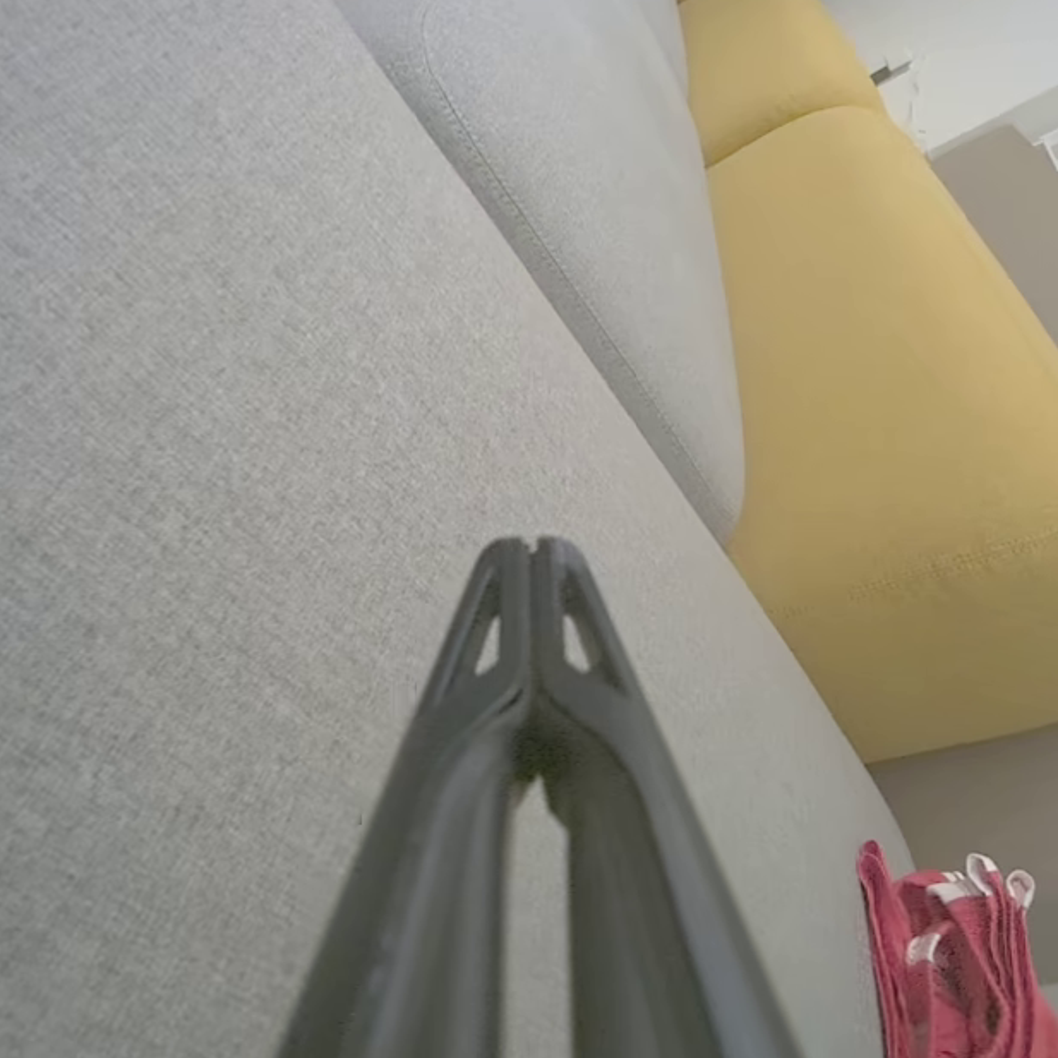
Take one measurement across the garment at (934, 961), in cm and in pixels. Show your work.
True span ≈ 8.4 cm
Opposite edges: (875, 970), (1030, 948)
Apparent span = √((1030 - 875)² + (970 - 948)²) = 157 px
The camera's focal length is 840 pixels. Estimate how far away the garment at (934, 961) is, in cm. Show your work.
Distance = focal length · true span / apparent span = 840 · 8.4 / 157 = 44.9 cm
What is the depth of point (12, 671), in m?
0.154
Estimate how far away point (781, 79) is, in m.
1.692
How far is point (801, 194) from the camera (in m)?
1.335
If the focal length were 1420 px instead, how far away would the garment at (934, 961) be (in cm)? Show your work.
Distance = focal length · true span / apparent span = 1420 · 8.4 / 157 = 76.0 cm
